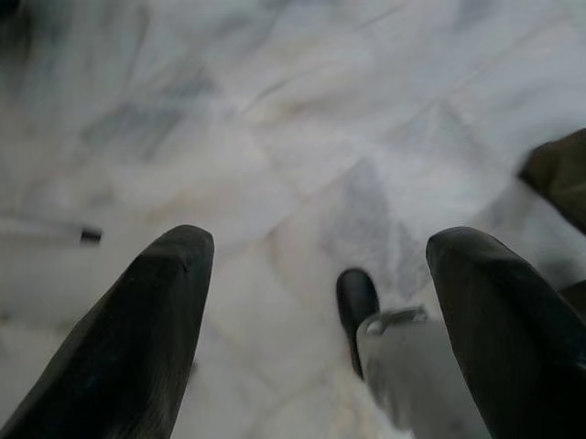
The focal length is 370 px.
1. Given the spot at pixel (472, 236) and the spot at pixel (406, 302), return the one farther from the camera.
The spot at pixel (406, 302)
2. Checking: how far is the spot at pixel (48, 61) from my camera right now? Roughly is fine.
87 cm
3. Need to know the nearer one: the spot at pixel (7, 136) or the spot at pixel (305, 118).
The spot at pixel (305, 118)
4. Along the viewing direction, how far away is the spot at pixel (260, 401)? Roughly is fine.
62 cm
